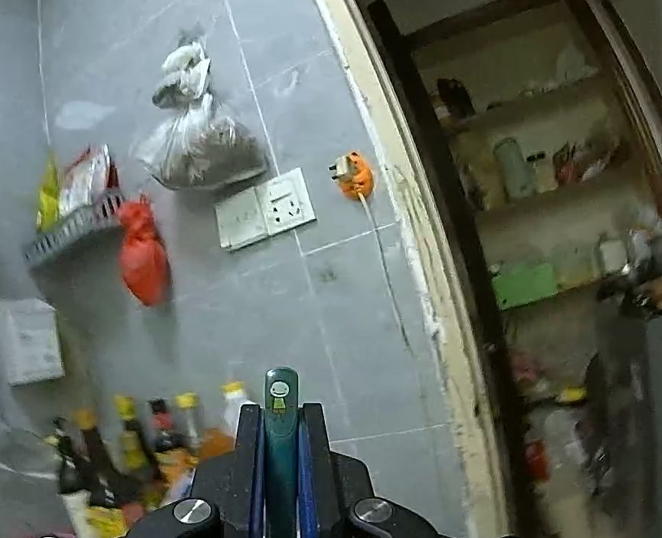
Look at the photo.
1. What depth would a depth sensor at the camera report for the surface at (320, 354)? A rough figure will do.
28 inches
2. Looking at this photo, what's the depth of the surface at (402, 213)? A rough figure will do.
27 inches
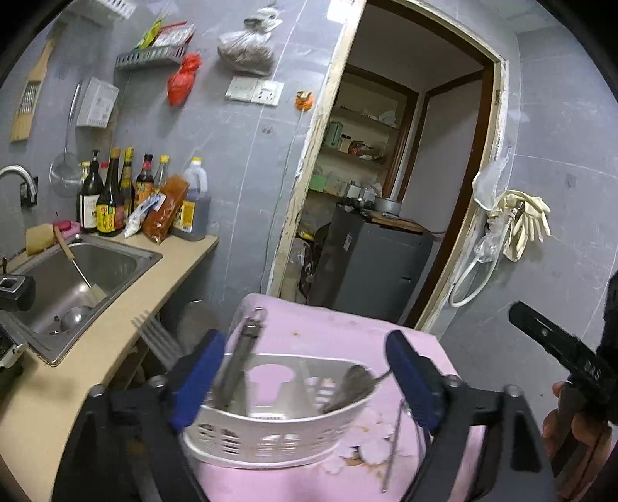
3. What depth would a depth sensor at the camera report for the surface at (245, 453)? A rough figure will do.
7 inches
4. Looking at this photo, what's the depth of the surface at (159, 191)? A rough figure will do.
24 inches
